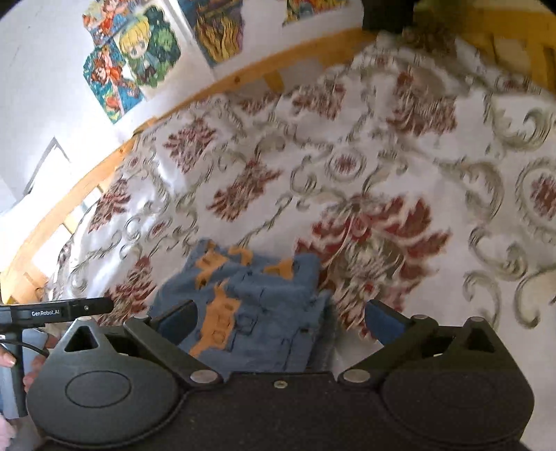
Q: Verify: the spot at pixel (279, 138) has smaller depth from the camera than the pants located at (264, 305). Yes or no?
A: no
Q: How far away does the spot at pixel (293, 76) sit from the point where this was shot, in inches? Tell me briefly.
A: The estimated depth of the spot at pixel (293, 76) from the camera is 28.3in.
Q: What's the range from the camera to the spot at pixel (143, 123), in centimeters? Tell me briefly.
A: The camera is separated from the spot at pixel (143, 123) by 84.9cm.
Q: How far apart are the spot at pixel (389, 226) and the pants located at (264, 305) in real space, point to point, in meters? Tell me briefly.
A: Between the spot at pixel (389, 226) and the pants located at (264, 305), the distance is 0.143m.
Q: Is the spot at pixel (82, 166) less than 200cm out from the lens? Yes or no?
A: yes
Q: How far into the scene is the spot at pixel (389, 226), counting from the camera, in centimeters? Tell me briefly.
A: Looking through the camera, the spot at pixel (389, 226) is about 24.6cm away.
